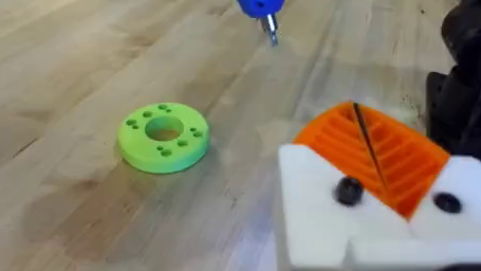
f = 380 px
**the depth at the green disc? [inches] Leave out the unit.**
15.7

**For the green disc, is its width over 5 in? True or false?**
false

